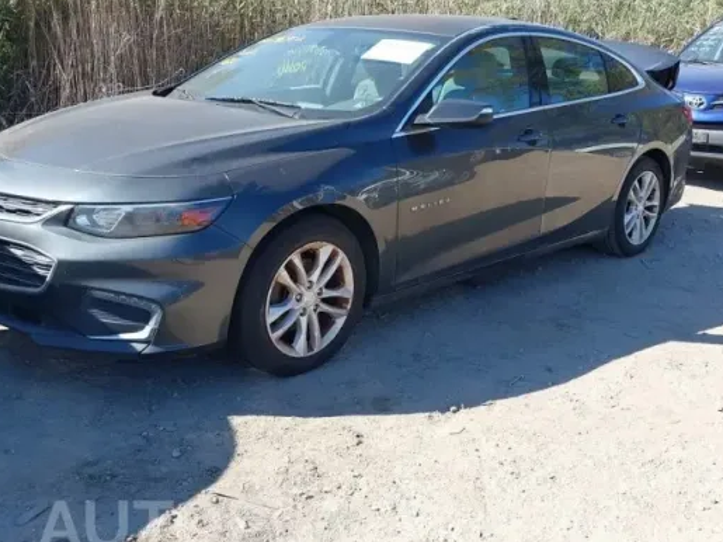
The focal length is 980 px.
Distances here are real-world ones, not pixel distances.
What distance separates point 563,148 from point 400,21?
123 centimetres

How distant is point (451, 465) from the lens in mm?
3856

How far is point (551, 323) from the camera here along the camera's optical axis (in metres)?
5.52

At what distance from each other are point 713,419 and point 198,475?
90.3 inches

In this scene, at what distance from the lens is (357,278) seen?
4.67 metres

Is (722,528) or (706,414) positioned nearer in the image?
(722,528)

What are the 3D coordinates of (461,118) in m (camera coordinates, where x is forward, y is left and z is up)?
(4.85, -0.50, 0.76)

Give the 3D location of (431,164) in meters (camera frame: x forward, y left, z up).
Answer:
(4.93, -0.35, 0.54)

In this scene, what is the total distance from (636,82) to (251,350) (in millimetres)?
3763

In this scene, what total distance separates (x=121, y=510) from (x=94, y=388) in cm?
104

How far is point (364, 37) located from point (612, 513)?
302 cm

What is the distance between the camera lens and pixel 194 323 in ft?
13.3

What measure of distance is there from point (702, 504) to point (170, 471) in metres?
1.98

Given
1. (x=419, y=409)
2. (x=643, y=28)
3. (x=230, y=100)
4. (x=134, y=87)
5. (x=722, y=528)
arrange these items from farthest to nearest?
1. (x=643, y=28)
2. (x=134, y=87)
3. (x=230, y=100)
4. (x=419, y=409)
5. (x=722, y=528)

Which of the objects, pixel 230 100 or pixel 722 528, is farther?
pixel 230 100

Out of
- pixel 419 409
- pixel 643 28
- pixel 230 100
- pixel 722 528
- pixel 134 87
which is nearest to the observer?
pixel 722 528

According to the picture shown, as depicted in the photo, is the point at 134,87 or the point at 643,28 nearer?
the point at 134,87

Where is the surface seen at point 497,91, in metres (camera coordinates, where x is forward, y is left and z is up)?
(5.51, -0.77, 1.01)

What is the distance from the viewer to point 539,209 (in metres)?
5.75

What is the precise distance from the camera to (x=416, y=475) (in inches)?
148

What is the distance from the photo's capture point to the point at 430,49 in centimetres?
521

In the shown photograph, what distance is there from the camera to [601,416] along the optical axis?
4367 millimetres

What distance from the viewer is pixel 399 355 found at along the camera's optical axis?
4.92 m
